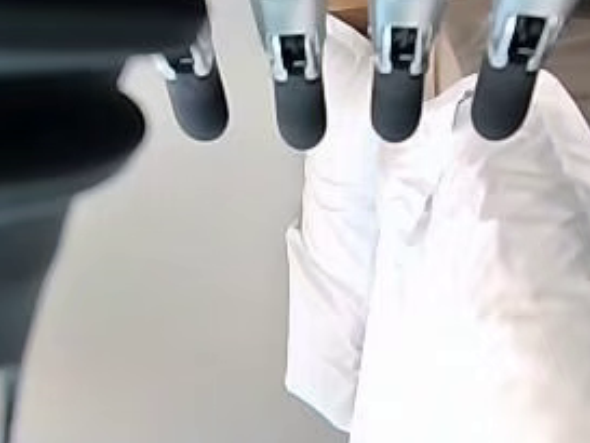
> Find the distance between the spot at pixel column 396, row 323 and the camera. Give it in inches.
Maybe 31.3 in.
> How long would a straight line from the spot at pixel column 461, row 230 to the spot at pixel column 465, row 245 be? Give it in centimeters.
Estimated: 2.9 cm.
